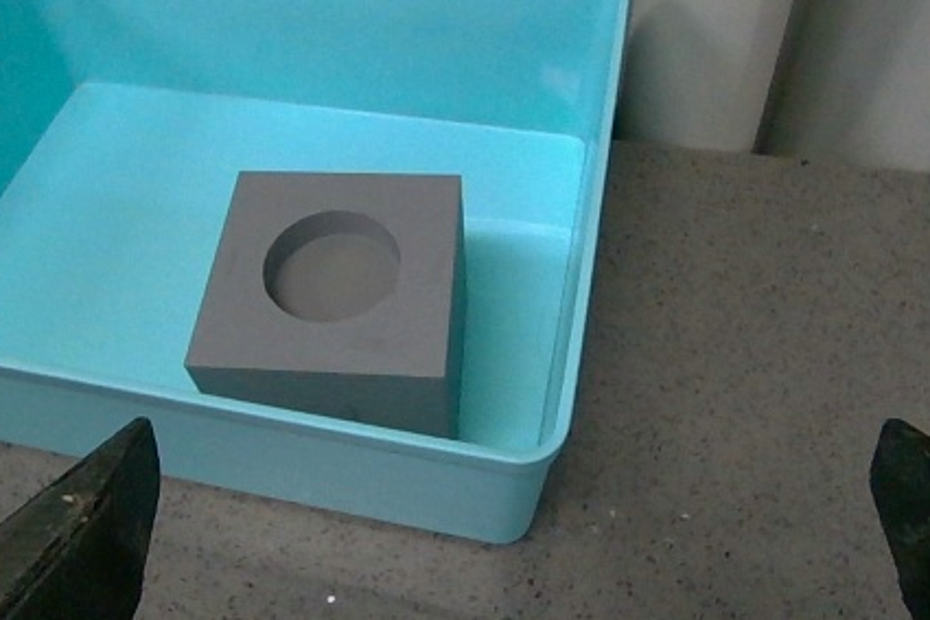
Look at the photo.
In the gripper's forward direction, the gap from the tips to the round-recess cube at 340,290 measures 7 inches.
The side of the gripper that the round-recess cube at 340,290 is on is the left.
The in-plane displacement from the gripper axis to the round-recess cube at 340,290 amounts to 2 inches to the left and 4 inches down.
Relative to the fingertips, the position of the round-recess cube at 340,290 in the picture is higher.
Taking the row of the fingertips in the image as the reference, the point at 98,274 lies above it.
